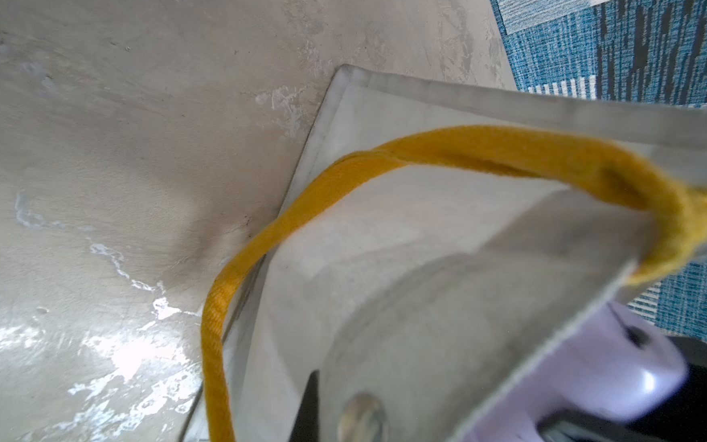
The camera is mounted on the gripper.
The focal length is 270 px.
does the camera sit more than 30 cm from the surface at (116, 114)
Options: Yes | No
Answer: No
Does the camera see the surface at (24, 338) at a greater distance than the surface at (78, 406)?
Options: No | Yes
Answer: No
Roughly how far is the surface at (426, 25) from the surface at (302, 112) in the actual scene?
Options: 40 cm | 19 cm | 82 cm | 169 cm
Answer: 19 cm
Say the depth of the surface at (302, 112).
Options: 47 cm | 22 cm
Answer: 22 cm
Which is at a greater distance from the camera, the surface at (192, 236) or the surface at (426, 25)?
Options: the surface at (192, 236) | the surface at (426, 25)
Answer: the surface at (426, 25)
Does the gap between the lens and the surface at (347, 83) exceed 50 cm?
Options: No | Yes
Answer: No
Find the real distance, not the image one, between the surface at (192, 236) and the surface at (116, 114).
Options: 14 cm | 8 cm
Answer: 8 cm
